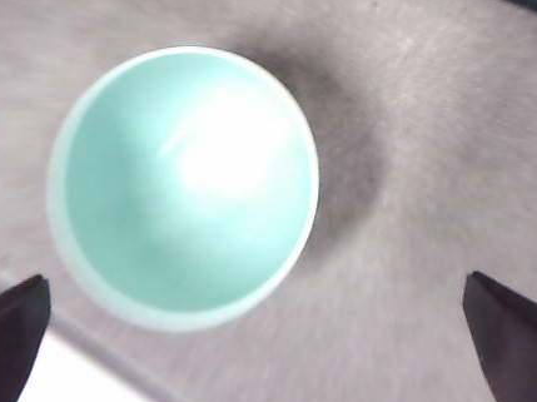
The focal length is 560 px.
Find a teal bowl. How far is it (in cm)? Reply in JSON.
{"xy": [185, 185], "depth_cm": 29.3}
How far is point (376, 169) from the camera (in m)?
0.275
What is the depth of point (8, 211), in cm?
32.4
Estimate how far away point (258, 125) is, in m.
0.290
